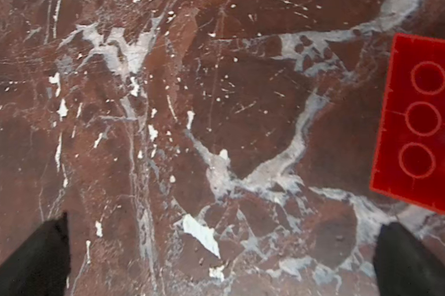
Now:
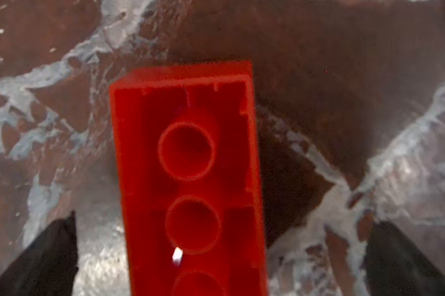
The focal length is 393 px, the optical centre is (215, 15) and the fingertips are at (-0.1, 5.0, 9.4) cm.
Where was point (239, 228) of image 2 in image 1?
out of view
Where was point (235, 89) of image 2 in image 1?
out of view
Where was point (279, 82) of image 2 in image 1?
out of view
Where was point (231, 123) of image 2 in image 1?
out of view
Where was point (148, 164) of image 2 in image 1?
[404, 79]
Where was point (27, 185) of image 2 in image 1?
[308, 92]
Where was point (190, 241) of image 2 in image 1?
[419, 127]
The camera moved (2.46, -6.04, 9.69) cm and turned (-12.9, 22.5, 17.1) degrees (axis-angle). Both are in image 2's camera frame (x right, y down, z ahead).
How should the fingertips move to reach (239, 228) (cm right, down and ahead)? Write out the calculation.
Same point in image 1: out of view, so can't triangulate
Depth ~ 8.8 cm
Right of the camera ~ 0.5 cm
Down from the camera ~ 4.5 cm
Offset = (right, down, depth) - fingertips = (0.5, 4.5, 8.8) - (-0.1, 5.0, 9.4) = (0.6, -0.5, -0.6) cm
Is that point where the fingertips would close? yes
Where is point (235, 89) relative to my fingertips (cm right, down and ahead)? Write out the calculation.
Same point in image 1: out of view, so can't triangulate
Depth ~ 8.7 cm
Right of the camera = (x - centre x) * depth / focal length = (235 - 215) * 8.7 / 393 = 0.4 cm
Down from the camera = (y - centre y) * depth / focal length = (89 - 15) * 8.7 / 393 = 1.6 cm
Offset = (right, down, depth) - fingertips = (0.4, 1.6, 8.7) - (-0.1, 5.0, 9.4) = (0.5, -3.4, -0.7) cm
Is that point where the fingertips would close? no
